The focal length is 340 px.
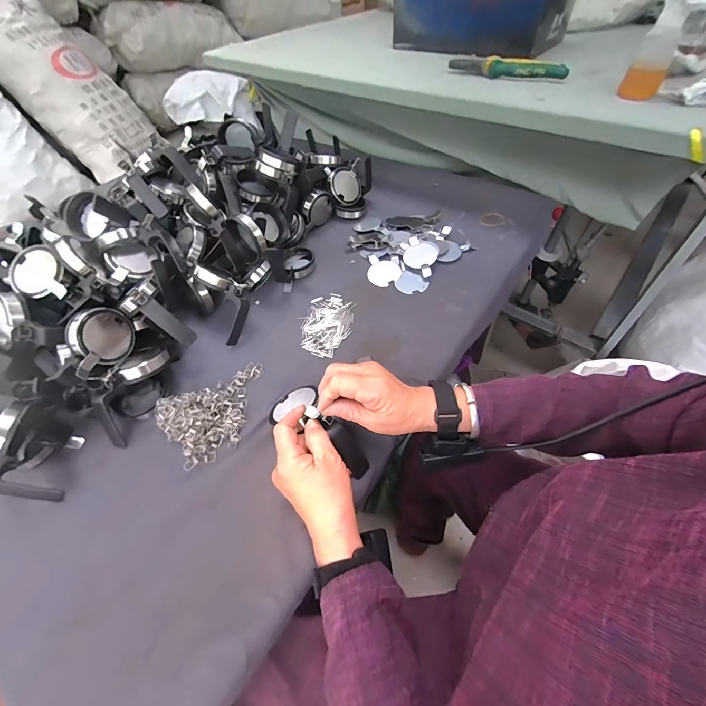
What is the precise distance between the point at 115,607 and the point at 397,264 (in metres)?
0.557

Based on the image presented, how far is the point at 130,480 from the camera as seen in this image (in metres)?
0.388

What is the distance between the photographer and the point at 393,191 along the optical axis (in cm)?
73.5

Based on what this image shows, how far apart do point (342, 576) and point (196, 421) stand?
0.241 m

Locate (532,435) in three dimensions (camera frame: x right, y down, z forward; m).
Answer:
(0.186, 0.086, 0.349)

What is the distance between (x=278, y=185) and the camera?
583 millimetres

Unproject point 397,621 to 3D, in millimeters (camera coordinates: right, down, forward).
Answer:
(36, 223, 278)

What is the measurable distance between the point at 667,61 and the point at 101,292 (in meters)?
0.908

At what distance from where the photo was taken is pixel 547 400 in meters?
0.342

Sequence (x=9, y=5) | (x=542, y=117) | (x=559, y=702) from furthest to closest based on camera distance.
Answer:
(x=9, y=5)
(x=542, y=117)
(x=559, y=702)

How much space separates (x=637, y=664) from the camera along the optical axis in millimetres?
164

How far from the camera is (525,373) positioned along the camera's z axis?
100.5cm

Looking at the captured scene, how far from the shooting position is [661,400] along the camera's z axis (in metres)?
0.283

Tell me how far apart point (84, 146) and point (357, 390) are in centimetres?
216.7

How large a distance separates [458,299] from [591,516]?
0.348 meters

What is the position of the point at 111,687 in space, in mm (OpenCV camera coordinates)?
(-200, 277, 278)

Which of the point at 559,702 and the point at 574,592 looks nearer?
the point at 559,702

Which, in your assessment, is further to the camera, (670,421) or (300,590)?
(300,590)

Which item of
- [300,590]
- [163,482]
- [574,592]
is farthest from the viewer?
[163,482]

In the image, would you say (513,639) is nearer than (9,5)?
Yes

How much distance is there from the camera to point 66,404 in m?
0.404

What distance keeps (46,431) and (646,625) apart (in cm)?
54.3

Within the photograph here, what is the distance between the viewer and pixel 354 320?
1.685 feet
